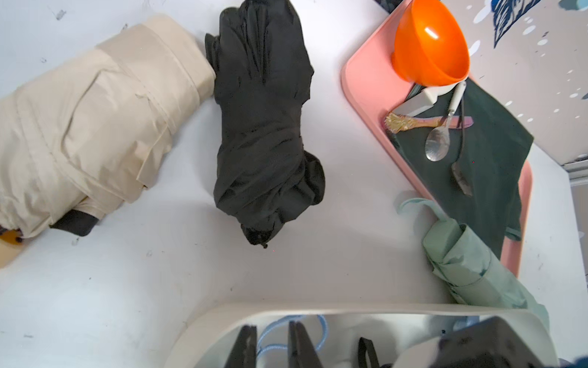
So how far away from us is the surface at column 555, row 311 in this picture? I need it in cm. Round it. 46 cm
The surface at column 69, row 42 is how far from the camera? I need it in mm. 171 mm
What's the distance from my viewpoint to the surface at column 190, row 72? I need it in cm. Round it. 17 cm
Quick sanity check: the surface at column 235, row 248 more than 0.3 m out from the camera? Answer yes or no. no
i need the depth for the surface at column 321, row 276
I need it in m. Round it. 0.23 m
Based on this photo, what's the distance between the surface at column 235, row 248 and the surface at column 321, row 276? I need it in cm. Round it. 9 cm
